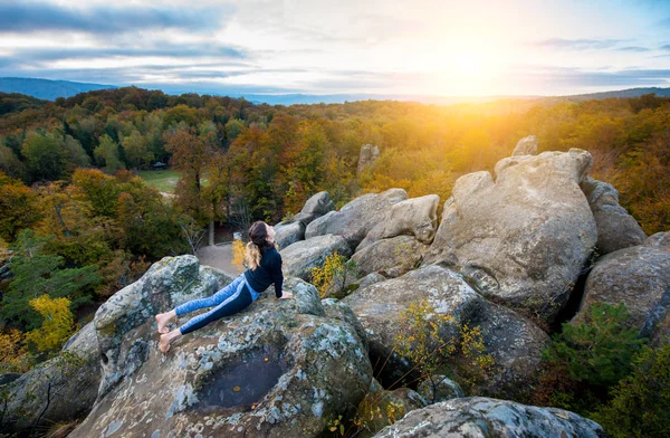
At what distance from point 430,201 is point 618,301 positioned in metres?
9.35

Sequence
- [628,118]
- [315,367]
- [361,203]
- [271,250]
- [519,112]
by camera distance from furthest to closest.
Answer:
[519,112] > [628,118] > [361,203] > [271,250] > [315,367]

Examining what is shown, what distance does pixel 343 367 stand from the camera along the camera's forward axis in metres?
5.21

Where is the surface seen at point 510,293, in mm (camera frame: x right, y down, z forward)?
(6004, 2535, 10281)

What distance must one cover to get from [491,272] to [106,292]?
32208mm

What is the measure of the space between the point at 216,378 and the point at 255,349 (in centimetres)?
74

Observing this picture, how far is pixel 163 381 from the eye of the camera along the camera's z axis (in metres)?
5.19

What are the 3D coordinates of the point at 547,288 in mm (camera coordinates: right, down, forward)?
(7097, 2328, 10047)

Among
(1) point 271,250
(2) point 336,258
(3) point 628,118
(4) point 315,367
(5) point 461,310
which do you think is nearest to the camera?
(4) point 315,367

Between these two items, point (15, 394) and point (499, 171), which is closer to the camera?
point (15, 394)

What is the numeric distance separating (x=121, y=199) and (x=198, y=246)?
997cm

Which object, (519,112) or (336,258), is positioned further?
(519,112)

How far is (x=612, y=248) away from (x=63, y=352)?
1887cm

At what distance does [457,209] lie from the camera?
14.6m

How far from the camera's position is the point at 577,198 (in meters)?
11.9

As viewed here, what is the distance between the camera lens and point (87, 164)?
7450 cm

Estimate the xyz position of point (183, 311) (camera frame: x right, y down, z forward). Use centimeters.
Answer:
(-302, 184, 602)

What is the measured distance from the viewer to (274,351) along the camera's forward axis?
5379mm

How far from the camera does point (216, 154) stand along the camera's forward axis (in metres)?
40.2

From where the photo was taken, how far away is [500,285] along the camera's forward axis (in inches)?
419

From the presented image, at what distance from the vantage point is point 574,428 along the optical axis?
390 cm

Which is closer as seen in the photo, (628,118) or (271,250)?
(271,250)

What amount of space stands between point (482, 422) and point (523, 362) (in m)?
5.88
